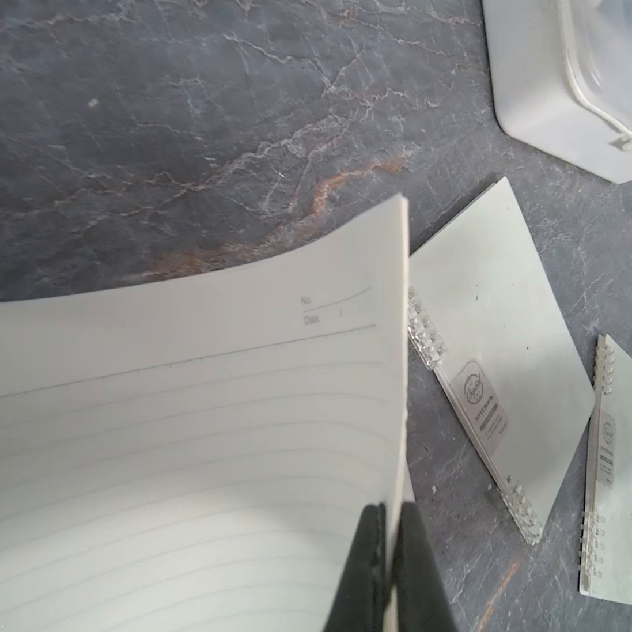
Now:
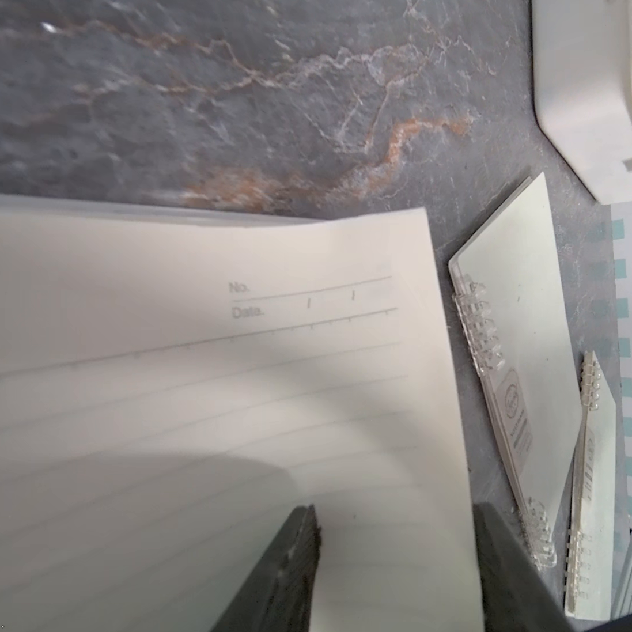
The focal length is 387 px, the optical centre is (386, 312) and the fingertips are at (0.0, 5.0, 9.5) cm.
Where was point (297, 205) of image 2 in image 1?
[229, 264]
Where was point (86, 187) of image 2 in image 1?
[82, 283]
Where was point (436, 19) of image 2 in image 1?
[359, 85]
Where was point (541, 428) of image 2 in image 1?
[522, 412]
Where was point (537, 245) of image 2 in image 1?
[502, 244]
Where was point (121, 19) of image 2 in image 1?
[96, 182]
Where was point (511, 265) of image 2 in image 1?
[464, 268]
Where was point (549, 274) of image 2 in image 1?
[523, 269]
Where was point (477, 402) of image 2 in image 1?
[434, 390]
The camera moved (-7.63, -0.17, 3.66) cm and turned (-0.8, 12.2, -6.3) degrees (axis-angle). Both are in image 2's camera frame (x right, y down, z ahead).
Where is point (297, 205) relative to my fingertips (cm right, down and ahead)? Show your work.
Same point in image 1: (229, 264)
Lens distortion: small
Corrected for the turn = (229, 264) rotated by (0.8, -12.2, 6.3) degrees = (130, 228)
Parallax in x = 130 − 297 = -167 px
Pixels from centre = 130 − 386 = -256 px
Depth = (focal length × move right − pixels from centre × move ahead) / parallax = (387 × (-7.63) − (-256) × 3.66) / (-167) = (-2952.81 − (-936.96)) / (-167) = -2015.85 / (-167) = 12.1 cm
Right of the camera ≈ -2.8 cm
Down from the camera ≈ -3.1 cm
Offset = (right, down, depth) − fingertips = (-2.8, -3.1, 12.1) − (0.0, 5.0, 9.5) = (-2.8, -8.1, 2.6) cm
Would closing now pinch that exact spot? no
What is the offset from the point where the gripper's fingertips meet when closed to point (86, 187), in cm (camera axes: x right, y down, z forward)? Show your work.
Same point in image 1: (82, 283)
Lens distortion: small
Corrected for the turn = (82, 283) rotated by (0.8, -12.2, 6.3) degrees = (-75, 224)
Parallax in x = -75 − 86 = -161 px
Pixels from centre = -75 − 386 = -461 px
Depth = (focal length × move right − pixels from centre × move ahead) / parallax = (387 × (-7.63) − (-461) × 3.66) / (-161) = (-2952.81 − (-1687.26)) / (-161) = -1265.55 / (-161) = 7.9 cm
Right of the camera = (x − centre x) × depth / focal length = (86 − 386) × 7.9 / 387 = -6.1 cm
Down from the camera = (y − centre y) × depth / focal length = (187 − 312) × 7.9 / 387 = -2.6 cm
Offset = (right, down, depth) − fingertips = (-6.1, -2.6, 7.9) − (0.0, 5.0, 9.5) = (-6.1, -7.6, -1.6) cm
Would closing now pinch that exact spot? no
